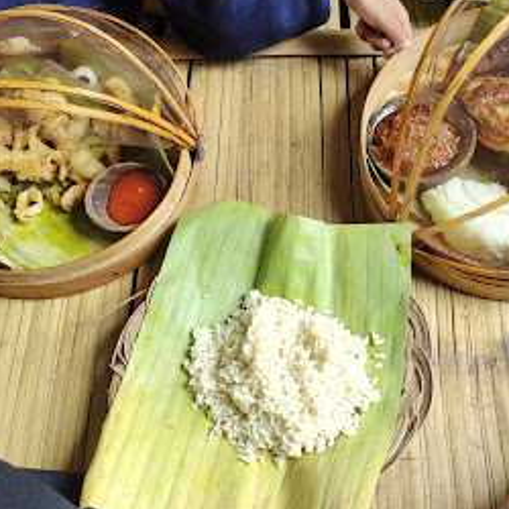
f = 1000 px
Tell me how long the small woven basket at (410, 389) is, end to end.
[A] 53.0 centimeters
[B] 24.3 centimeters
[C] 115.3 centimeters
B
